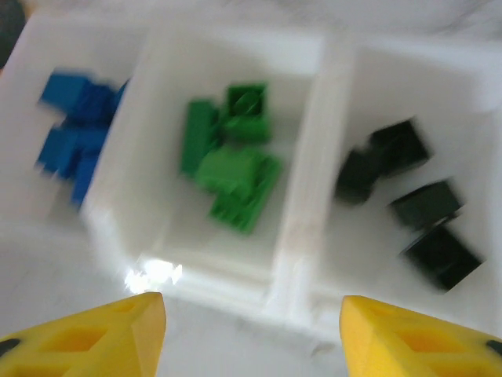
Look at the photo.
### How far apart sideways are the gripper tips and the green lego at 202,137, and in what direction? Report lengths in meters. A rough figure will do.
0.04 meters left

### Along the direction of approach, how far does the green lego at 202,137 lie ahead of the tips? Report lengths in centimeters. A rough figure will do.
16 centimeters

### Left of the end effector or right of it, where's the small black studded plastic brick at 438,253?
right

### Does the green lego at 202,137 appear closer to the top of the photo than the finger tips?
yes

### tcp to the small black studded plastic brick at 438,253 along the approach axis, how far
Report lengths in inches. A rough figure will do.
4 inches

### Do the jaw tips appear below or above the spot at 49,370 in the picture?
above

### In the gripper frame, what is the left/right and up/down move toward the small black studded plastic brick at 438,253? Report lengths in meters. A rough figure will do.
0.12 meters right, 0.04 meters down

